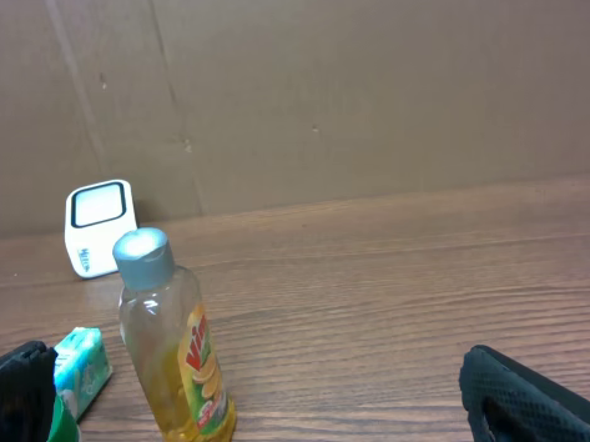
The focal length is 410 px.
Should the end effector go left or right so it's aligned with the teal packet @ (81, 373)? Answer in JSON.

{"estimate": "left"}

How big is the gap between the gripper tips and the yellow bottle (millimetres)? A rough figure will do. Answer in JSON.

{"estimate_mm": 150}

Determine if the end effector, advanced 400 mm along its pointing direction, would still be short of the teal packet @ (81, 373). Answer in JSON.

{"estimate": false}

